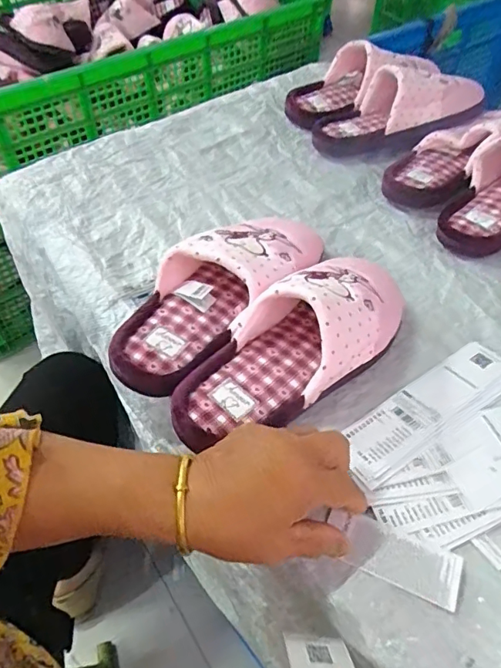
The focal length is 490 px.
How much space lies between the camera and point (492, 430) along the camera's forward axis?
408mm

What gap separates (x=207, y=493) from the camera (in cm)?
30.2

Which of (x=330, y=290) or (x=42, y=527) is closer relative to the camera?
(x=42, y=527)

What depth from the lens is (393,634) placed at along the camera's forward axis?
317 millimetres

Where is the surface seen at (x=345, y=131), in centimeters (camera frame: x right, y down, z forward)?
(13.2, -28.0, 67.7)

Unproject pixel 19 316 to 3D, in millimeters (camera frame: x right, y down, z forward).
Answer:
(-492, -37, 1045)

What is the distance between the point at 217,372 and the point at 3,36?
1144 millimetres

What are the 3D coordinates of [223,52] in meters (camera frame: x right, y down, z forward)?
(-0.056, -0.579, 1.006)

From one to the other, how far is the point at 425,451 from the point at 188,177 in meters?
0.45

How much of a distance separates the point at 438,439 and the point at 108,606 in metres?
0.65

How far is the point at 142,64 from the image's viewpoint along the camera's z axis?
895 millimetres

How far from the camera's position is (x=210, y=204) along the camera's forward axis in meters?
0.61

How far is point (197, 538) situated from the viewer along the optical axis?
11.66 inches

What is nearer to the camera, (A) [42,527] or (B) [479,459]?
(A) [42,527]

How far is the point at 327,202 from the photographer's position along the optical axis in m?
0.62

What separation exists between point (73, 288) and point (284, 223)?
235 millimetres

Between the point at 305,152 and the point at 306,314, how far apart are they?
327mm

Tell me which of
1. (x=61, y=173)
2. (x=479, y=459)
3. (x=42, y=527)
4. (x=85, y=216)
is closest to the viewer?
(x=42, y=527)

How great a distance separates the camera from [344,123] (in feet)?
2.25

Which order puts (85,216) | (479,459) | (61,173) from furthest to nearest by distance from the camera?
(61,173), (85,216), (479,459)

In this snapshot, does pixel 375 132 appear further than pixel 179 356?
Yes

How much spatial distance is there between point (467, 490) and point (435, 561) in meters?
0.06

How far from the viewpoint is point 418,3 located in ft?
6.88
